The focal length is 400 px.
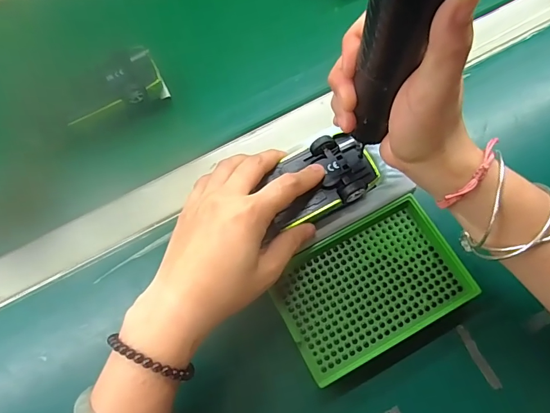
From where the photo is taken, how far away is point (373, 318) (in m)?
0.303

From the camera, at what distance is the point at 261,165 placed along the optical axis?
288 millimetres

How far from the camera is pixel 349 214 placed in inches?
12.50

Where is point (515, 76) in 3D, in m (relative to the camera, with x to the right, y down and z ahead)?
(0.230, -0.125, 0.384)

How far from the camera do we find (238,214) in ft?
0.824

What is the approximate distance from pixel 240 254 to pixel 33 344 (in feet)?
0.661

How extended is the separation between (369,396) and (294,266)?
0.110 m

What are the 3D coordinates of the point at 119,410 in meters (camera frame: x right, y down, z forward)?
(-0.087, 0.114, 0.225)

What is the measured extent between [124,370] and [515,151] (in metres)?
0.362

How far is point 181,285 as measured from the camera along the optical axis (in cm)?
24.3

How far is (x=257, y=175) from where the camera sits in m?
0.282

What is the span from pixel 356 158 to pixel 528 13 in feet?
0.871

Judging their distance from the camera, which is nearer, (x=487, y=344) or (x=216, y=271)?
(x=216, y=271)

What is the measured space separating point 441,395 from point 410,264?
97 millimetres

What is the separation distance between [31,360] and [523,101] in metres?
0.480

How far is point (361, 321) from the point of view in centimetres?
30.2

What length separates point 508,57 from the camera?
15.47 inches

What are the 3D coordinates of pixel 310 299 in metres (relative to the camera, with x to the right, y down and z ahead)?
(0.028, 0.072, 0.309)

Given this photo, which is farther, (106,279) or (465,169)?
(106,279)

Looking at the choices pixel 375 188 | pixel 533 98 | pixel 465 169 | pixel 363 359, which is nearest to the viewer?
pixel 465 169

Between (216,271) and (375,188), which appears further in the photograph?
(375,188)

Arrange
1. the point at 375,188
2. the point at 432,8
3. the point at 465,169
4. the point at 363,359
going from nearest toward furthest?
1. the point at 432,8
2. the point at 465,169
3. the point at 363,359
4. the point at 375,188

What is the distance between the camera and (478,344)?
30.5cm
